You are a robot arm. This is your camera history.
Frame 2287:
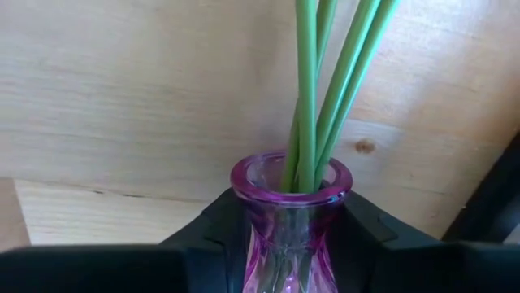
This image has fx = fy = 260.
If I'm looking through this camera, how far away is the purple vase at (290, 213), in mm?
79mm
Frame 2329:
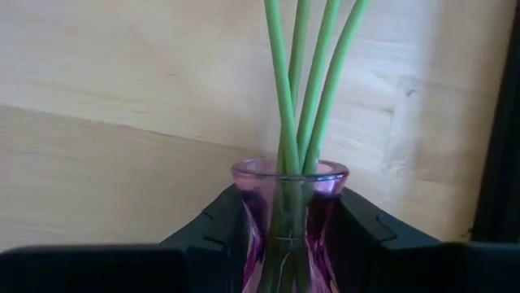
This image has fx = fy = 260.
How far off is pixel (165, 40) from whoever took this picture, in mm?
124mm
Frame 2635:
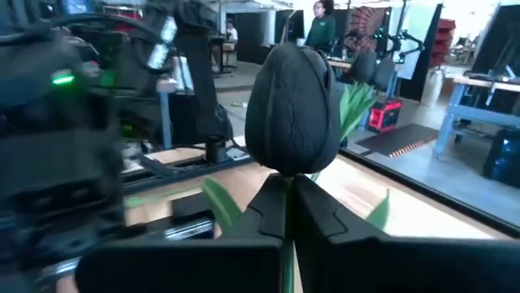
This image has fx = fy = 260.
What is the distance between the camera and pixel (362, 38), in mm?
3720mm
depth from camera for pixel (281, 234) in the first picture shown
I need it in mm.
82mm
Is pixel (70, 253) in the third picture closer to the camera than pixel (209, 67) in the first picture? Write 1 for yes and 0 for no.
0
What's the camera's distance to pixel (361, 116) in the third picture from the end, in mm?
103mm
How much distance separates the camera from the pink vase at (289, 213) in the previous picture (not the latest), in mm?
82mm
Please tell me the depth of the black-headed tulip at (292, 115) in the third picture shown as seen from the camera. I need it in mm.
91mm
